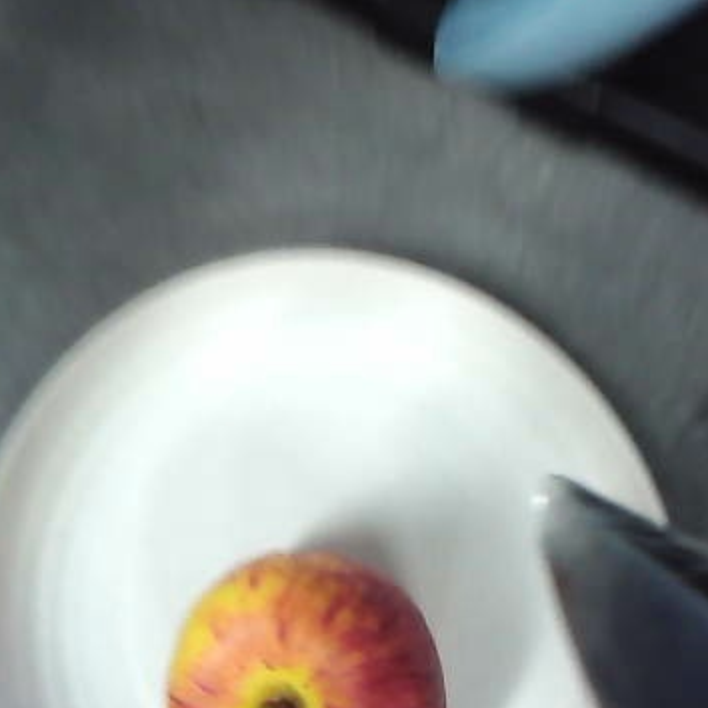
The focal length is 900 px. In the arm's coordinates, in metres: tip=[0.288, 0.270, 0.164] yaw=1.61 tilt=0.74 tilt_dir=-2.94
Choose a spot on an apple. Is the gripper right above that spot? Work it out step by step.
Apple: pixel (307, 649)
Going straight down, the gripper lands at: (297, 563)
Error right in the image ~ 0.002 m
Error up in the image ~ -0.019 m
Image right, in the arm's axes = (cos(yaw), sin(yaw)) = (cos(1.61), sin(1.61)) = (-0.039, 0.999)
Image up, in the arm's axes = (-sin(yaw), cos(yaw)) = (-0.999, -0.039)
Move = error right * image right + error up * image up = 0.002 * (-0.039, 0.999) + (-0.019) * (-0.999, -0.039) = (0.019, 0.003) m
Goal = tip + move = (0.288, 0.270) + (0.019, 0.003) = (0.307, 0.273) m
Distance to move = sqrt(0.019**2 + 0.003**2) = 0.019 m
Lined up (within 0.02 m)? 0.019 < 0.02, so yes
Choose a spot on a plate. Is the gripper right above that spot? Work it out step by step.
Plate: pixel (347, 401)
Going straight down, the gripper lands at: (297, 563)
Error right in the image ~ 0.012 m
Error up in the image ~ 0.056 m
Image right, in the arm's axes = (cos(yaw), sin(yaw)) = (cos(1.61), sin(1.61)) = (-0.039, 0.999)
Image up, in the arm's axes = (-sin(yaw), cos(yaw)) = (-0.999, -0.039)
Move = error right * image right + error up * image up = 0.012 * (-0.039, 0.999) + 0.056 * (-0.999, -0.039) = (-0.056, 0.010) m
Goal = tip + move = (0.288, 0.270) + (-0.056, 0.010) = (0.232, 0.280) m
Distance to move = sqrt((-0.056)**2 + 0.010**2) = 0.057 m
Lined up (within 0.02 m)? 0.057 >= 0.02, so no
